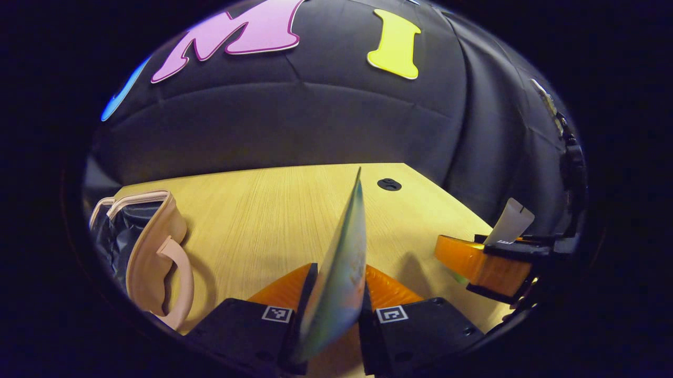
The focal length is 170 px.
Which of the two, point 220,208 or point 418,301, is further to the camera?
point 220,208

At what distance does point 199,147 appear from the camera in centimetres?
27.5

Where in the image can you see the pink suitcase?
[152, 247]

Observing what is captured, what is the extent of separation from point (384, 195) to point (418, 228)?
10.2cm

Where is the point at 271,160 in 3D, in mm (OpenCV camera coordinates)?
(-148, -80, 357)

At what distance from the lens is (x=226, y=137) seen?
0.286m

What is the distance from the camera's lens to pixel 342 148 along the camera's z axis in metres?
0.374

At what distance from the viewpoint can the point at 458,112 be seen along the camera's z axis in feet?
1.229

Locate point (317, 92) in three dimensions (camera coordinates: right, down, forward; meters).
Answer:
(-0.035, -0.217, 0.270)

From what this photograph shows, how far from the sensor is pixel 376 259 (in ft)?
0.593

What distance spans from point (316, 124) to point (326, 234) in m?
0.243

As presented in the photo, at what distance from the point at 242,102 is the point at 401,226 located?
0.382 m

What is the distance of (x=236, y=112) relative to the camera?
25.7 centimetres

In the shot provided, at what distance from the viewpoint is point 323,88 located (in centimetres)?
26.7

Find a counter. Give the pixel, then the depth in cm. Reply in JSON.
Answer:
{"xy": [263, 210], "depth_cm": 24.9}

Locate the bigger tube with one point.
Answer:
[341,273]

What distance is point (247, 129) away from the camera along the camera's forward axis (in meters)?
0.291

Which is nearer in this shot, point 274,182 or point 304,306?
point 304,306

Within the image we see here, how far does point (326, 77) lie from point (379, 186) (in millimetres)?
273
